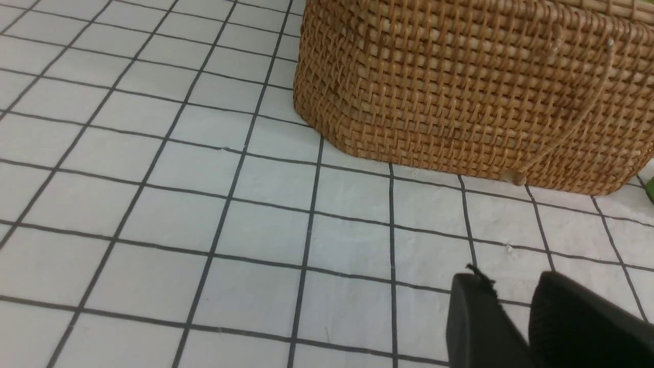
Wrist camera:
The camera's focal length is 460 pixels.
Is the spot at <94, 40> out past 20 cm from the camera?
yes

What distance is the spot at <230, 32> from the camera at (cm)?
~37.2 cm

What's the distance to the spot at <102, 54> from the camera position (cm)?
~32.5 cm

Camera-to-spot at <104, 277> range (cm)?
~21.3 cm

